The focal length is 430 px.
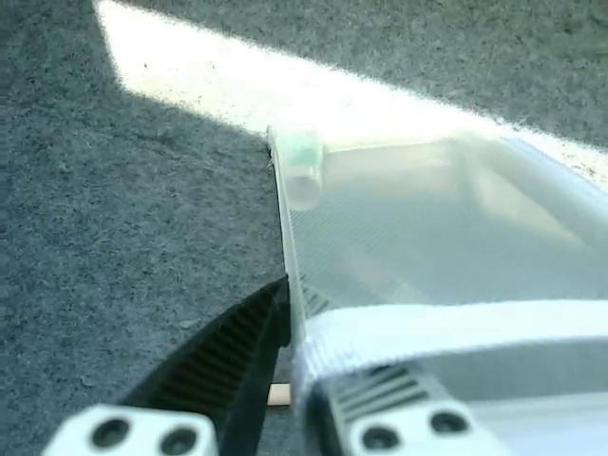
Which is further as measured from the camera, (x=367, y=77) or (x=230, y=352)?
(x=367, y=77)

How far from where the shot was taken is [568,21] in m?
0.300

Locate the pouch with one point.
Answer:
[427, 229]

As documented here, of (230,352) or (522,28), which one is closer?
(230,352)

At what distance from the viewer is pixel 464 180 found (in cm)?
26.9

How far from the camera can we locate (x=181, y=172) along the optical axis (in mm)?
273

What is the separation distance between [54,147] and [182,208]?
87 mm

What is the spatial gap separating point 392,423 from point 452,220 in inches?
8.19

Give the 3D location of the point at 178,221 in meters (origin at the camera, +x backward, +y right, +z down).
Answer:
(-0.270, -0.079, -0.003)

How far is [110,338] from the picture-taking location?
0.857ft

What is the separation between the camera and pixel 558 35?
298mm

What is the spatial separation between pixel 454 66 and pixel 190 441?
28.9 centimetres

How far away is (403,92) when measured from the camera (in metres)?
0.288

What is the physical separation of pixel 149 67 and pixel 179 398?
0.812 ft

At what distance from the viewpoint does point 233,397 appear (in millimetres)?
87

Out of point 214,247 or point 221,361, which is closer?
point 221,361

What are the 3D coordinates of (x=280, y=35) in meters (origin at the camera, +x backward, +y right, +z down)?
(-0.285, -0.015, -0.126)

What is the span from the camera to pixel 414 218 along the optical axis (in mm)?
262
